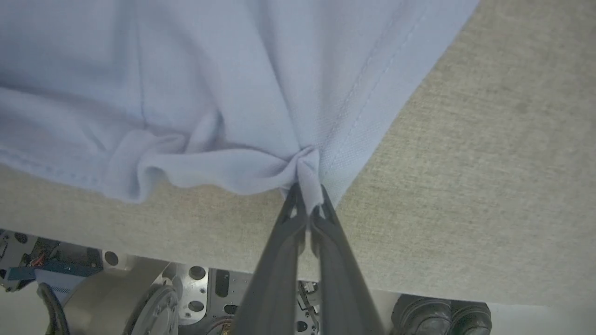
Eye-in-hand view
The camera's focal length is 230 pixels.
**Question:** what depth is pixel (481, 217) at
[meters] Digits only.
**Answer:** 0.109

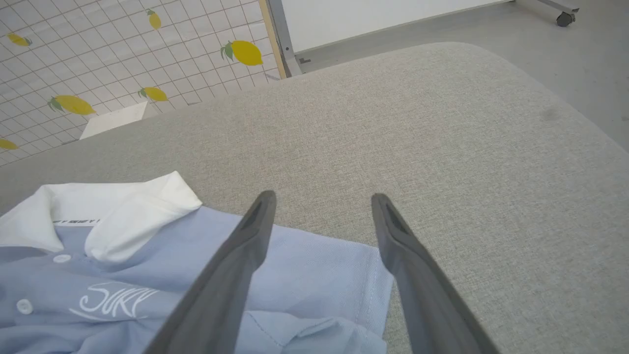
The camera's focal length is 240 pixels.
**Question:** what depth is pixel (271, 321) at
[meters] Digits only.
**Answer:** 0.155

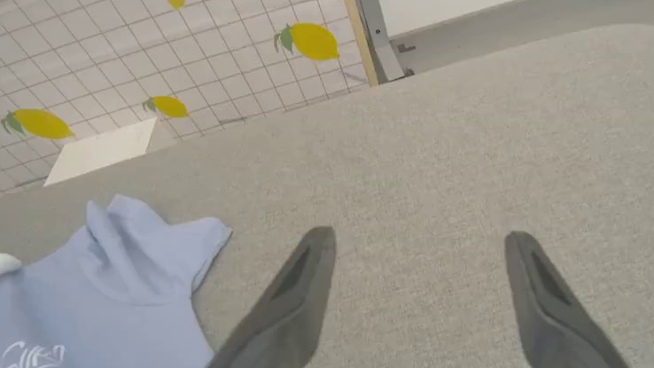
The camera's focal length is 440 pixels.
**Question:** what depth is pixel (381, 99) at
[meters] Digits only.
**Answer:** 0.415

